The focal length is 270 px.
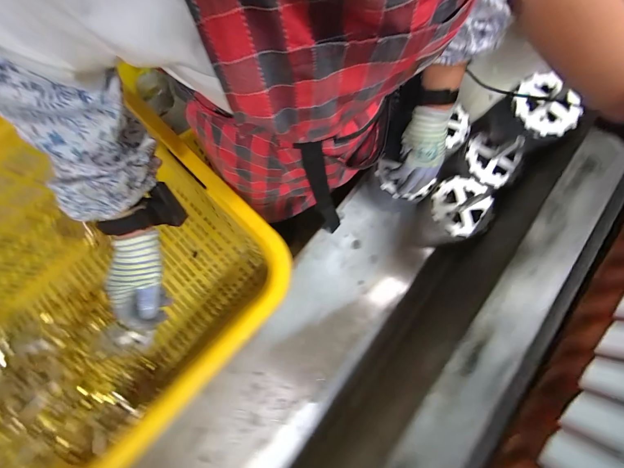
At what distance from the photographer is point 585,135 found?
476 mm

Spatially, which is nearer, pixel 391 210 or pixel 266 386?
pixel 266 386

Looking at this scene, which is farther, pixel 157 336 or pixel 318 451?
pixel 157 336

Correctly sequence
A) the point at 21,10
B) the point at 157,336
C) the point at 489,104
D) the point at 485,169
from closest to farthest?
the point at 21,10 < the point at 485,169 < the point at 489,104 < the point at 157,336

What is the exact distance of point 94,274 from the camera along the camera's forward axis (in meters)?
0.80

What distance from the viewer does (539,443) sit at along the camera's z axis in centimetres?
33.5

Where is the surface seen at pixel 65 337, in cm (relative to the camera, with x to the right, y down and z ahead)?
(-63.3, 26.5, 68.4)

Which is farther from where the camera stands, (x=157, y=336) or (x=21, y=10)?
(x=157, y=336)

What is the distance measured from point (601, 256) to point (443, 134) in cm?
30.4

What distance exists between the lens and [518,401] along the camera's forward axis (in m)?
0.36

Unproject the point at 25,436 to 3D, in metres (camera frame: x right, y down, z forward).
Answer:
(-0.669, 0.472, 0.622)

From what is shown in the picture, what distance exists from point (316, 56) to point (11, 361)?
1.06m

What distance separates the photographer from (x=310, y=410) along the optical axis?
0.51 meters

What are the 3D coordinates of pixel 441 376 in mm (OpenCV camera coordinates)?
(183, 202, 378)

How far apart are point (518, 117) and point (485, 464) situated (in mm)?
587

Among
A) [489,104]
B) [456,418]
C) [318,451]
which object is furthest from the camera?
[489,104]

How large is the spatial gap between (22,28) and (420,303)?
0.64m

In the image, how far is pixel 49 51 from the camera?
189 mm

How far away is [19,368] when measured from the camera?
2.349 ft

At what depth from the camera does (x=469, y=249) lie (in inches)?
21.35

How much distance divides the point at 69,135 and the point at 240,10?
231mm

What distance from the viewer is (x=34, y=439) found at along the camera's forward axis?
2.081 feet

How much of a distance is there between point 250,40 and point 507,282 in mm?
460
